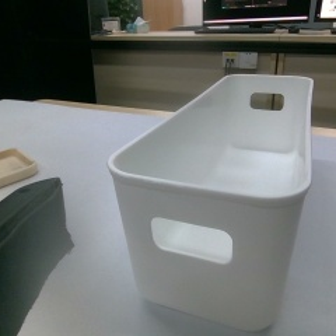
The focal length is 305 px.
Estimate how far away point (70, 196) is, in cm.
31.3
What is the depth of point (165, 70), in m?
1.64
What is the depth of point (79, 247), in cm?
24.4
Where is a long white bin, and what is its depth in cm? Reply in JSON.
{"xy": [217, 189], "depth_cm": 12.8}
